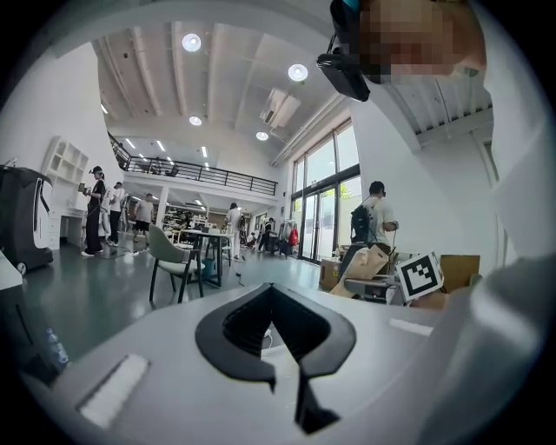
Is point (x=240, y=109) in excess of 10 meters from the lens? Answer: nope
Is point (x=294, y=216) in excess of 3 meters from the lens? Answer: yep
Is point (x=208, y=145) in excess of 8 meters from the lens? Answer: nope
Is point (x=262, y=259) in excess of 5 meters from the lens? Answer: nope
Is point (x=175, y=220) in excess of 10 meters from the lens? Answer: nope
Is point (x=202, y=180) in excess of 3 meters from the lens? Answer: yep
